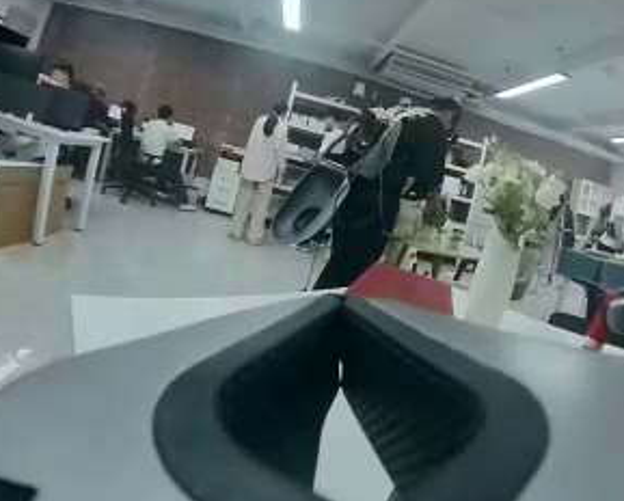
Measured from the camera, the point at [616, 1] is one hundred forty-eight centimetres away.
The estimated depth of the point at [68, 1] from the camera is three hundred thirty-nine centimetres.
Between the point at [111, 283] and the point at [52, 20], the one that comes first in depth is the point at [111, 283].
From the camera's viewpoint, the farther of the point at [471, 37] and the point at [63, 141] is the point at [471, 37].
Measured from the camera, the point at [361, 26] is three hundred forty centimetres away.
